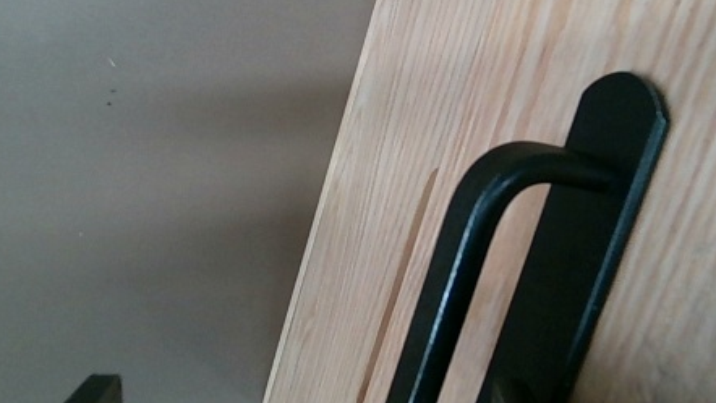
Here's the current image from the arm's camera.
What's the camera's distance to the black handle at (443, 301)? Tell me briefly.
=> I'd say 0.135 m.
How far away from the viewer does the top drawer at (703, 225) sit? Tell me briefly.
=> 0.117 m.
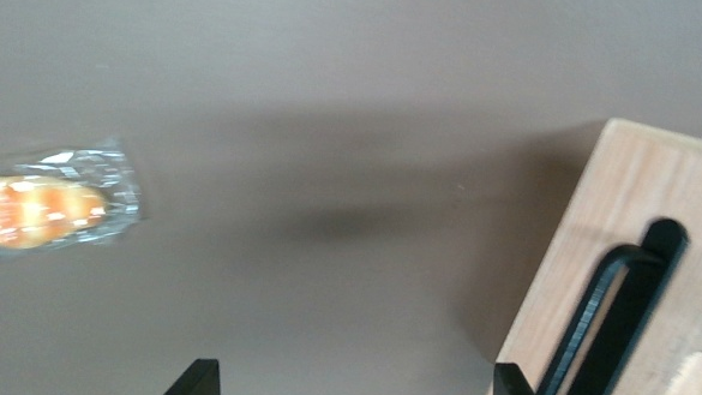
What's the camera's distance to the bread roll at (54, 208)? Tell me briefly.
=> I'd say 0.392 m.
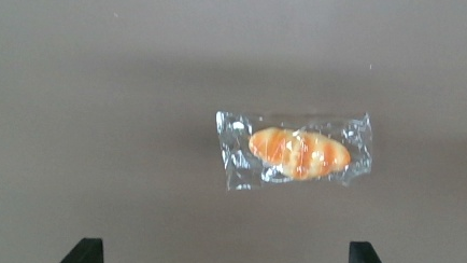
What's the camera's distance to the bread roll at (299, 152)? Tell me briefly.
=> I'd say 0.530 m.
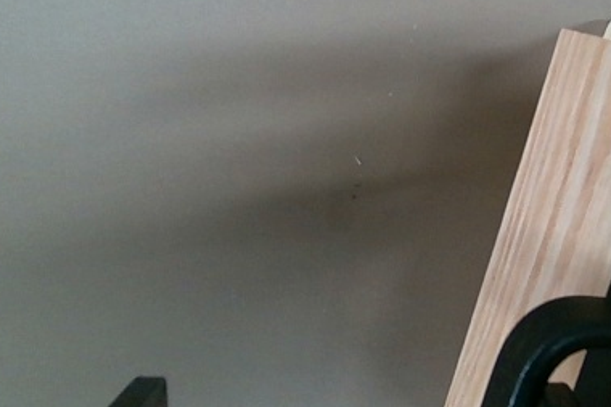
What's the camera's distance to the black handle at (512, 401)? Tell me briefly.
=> I'd say 0.155 m.
